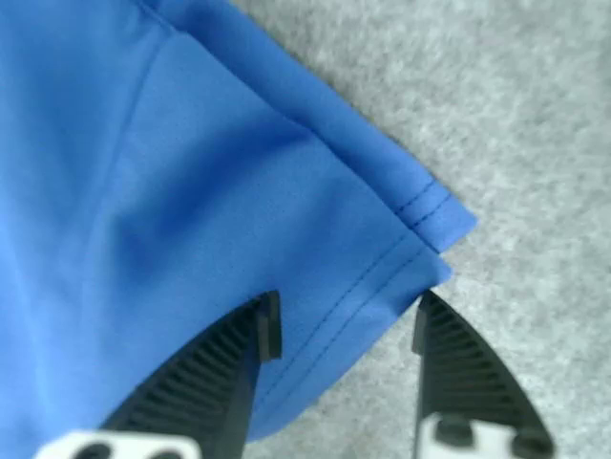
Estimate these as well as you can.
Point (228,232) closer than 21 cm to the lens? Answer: yes
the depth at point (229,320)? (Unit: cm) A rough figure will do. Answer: 11 cm
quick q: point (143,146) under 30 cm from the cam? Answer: yes
